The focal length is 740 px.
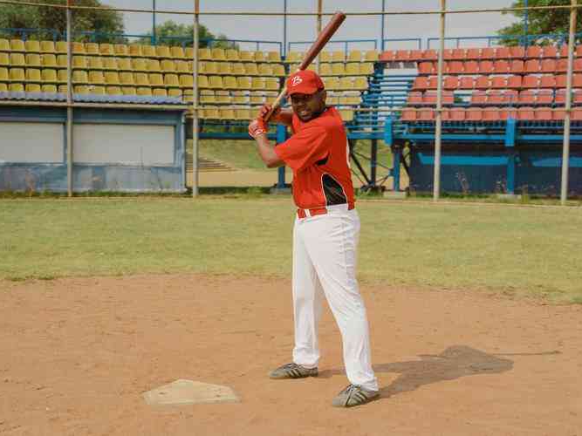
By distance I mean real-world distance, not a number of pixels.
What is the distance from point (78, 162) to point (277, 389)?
1815 cm

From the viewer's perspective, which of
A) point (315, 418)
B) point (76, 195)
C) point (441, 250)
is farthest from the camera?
point (76, 195)

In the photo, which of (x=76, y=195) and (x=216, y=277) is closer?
(x=216, y=277)

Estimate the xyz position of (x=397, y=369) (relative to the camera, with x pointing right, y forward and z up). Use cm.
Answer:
(85, 589, -120)

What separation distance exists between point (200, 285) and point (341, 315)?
442 centimetres

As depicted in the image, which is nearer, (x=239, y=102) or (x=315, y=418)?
(x=315, y=418)

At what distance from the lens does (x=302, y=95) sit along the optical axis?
16.7ft

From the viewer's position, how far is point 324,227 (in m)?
5.17

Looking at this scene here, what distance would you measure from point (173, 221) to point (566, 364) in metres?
10.9

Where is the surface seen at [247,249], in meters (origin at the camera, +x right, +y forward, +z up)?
(-0.72, 12.25, -0.53)

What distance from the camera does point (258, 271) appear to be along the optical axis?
10.4m

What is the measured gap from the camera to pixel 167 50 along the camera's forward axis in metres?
26.9

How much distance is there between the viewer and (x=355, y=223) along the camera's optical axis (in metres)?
5.24

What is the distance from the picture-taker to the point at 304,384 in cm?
545

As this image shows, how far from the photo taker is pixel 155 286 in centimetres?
920

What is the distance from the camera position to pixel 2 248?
11.7 meters

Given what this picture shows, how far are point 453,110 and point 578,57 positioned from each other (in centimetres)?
578

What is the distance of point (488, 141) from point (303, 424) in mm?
20384

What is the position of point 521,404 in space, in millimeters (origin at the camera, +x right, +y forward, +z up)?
(1542, 4976, -1247)

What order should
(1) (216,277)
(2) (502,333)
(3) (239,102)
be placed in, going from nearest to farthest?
1. (2) (502,333)
2. (1) (216,277)
3. (3) (239,102)

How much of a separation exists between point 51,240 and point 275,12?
11250 mm

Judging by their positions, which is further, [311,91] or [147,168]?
[147,168]

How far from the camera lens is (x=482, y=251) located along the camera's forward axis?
12173 mm
